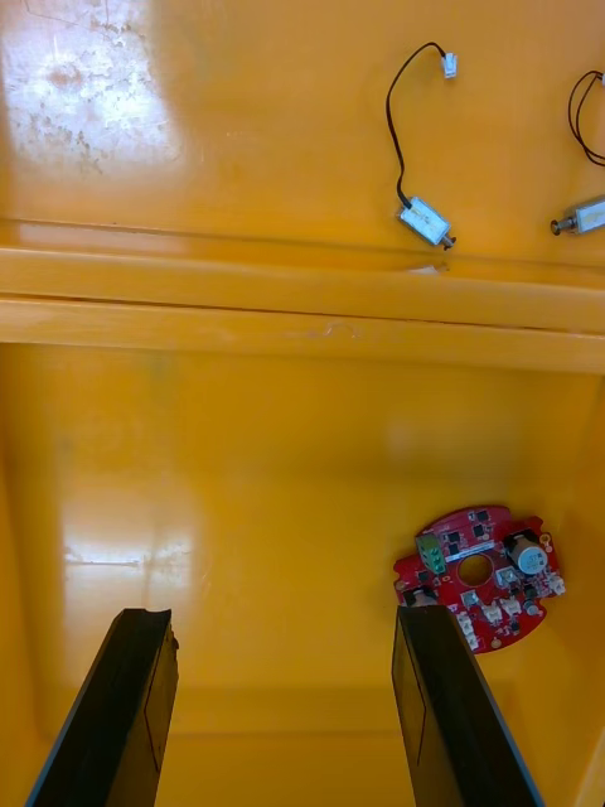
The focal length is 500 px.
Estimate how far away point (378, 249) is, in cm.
22.2
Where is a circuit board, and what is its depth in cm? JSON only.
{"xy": [497, 578], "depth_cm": 27.4}
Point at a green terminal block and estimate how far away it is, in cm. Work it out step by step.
Location: (429, 547)
Edge pixels: (425, 534), (438, 574)
Size in pixels = √((438 − 425)² + (574 − 534)²) = 42 px
Real size ≈ 2.2 cm
Distance = focal length × real size / size in pixels = 500 × 2.2 / 42 = 26.2 cm
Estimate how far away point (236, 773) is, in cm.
31.1
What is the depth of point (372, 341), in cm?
16.9
